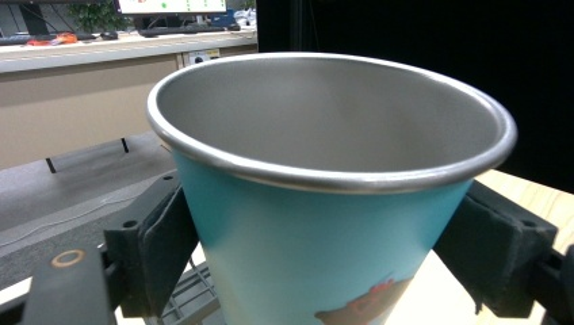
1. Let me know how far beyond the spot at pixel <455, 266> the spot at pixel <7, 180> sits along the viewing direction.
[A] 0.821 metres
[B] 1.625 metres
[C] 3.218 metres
B
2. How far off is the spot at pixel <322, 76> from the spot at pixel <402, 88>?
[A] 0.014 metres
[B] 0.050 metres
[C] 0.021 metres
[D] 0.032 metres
D
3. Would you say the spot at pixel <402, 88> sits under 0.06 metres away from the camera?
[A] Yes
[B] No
B
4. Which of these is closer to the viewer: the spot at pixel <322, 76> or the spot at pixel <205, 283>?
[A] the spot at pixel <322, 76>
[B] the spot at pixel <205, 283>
A
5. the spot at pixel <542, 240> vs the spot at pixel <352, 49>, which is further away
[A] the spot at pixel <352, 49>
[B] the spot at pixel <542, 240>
A
